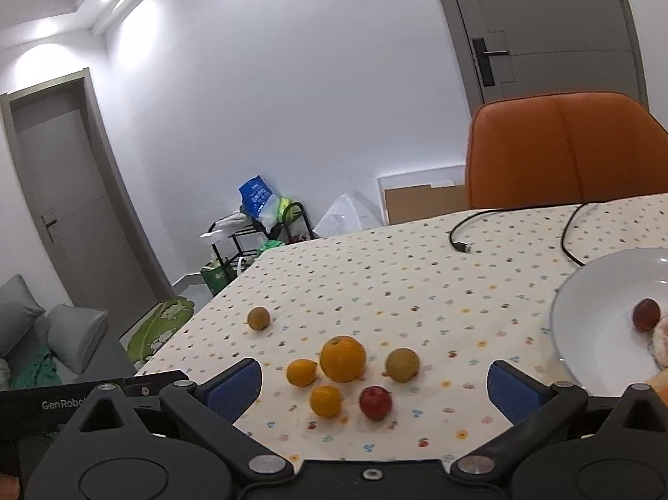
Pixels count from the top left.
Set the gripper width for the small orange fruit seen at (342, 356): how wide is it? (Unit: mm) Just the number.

37

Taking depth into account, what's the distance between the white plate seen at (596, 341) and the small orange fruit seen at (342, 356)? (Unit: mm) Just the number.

200

